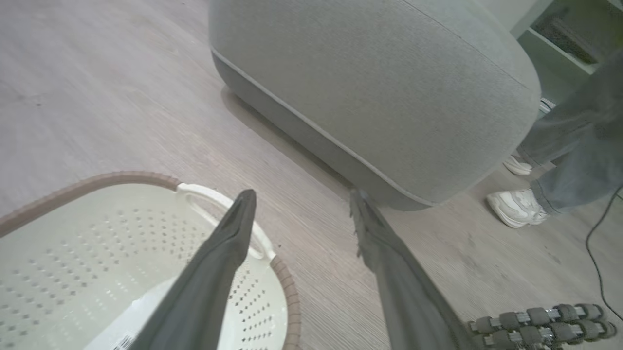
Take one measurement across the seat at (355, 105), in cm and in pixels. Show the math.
Actual size ≈ 48.7 cm
Opposite edges: (249, 105), (538, 105)
Size in pixels = 538 − 249 = 289 px
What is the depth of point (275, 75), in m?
0.424
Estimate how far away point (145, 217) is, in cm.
24.7
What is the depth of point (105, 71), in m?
0.488
